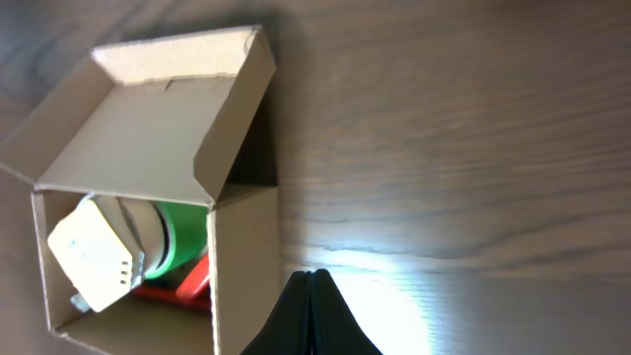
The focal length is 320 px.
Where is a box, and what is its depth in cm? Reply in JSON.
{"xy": [132, 133], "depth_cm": 27.6}
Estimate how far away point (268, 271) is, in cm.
29.0
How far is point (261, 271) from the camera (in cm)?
27.7
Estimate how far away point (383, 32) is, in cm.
25.5
